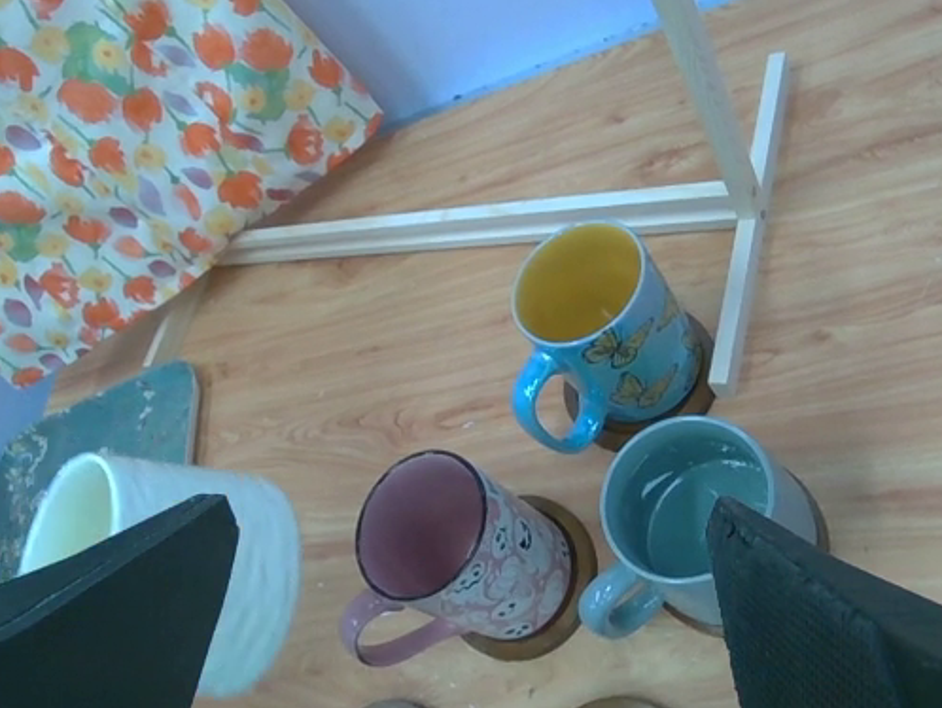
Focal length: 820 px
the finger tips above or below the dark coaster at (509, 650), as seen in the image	above
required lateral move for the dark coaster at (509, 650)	right
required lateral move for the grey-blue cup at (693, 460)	right
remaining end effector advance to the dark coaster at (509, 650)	14 centimetres
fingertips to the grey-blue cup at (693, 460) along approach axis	21 centimetres
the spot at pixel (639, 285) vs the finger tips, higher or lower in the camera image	higher
